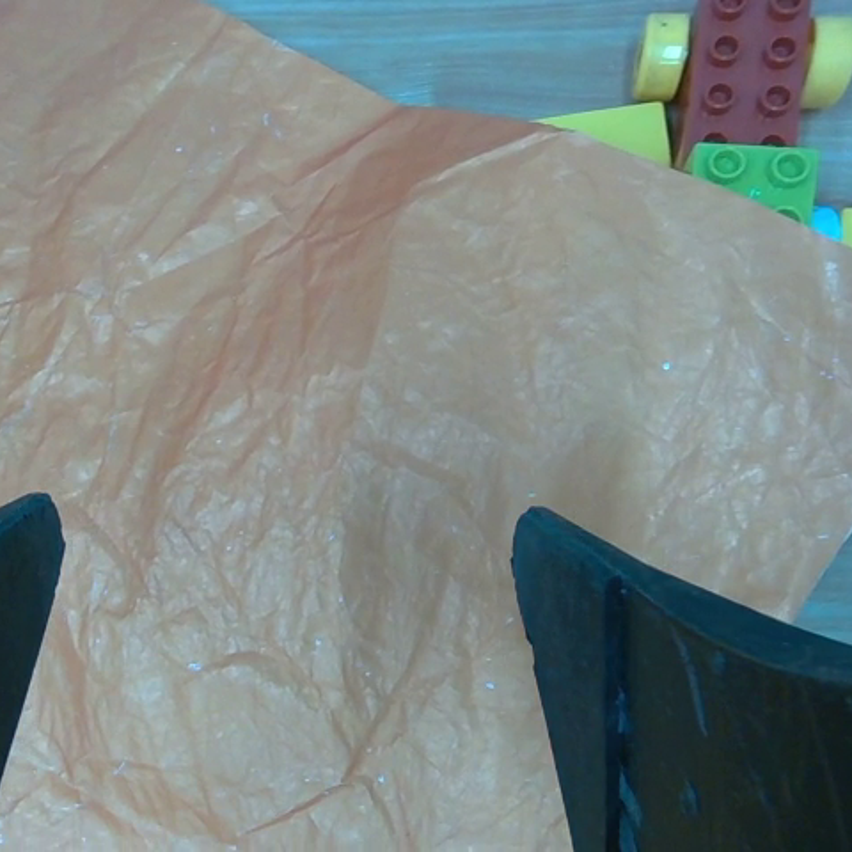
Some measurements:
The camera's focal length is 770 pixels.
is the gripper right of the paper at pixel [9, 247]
Yes.
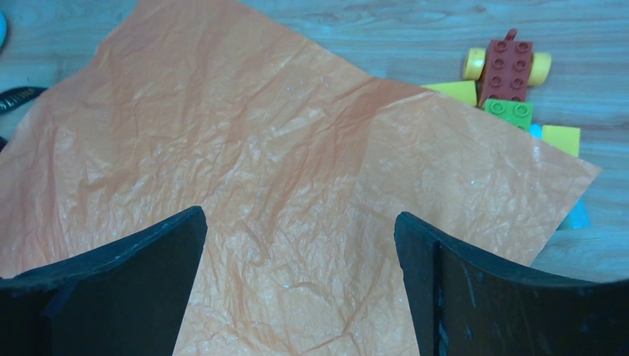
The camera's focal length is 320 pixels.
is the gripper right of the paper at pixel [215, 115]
Yes.
